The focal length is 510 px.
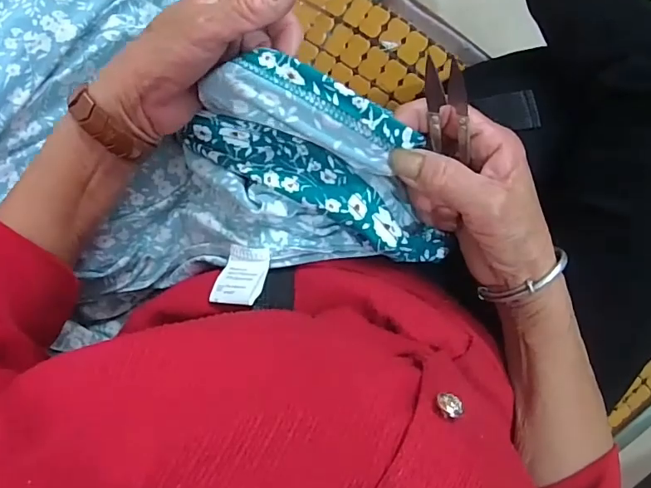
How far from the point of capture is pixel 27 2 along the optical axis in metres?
0.256

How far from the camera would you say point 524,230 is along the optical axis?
247 mm

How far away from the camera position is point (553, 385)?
0.275m

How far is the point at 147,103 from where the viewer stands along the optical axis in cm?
24.1

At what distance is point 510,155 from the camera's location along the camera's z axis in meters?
0.253

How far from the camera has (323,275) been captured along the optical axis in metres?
0.294

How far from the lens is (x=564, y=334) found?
0.884 feet

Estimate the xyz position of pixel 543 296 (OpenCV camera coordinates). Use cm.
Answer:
(12.2, 2.5, 26.4)

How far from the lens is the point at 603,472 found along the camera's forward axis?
10.60 inches

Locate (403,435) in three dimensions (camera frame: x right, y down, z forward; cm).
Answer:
(2.9, 6.4, 16.5)

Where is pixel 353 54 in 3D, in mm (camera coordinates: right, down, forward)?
(30, -163, 420)

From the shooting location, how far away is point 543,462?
279mm
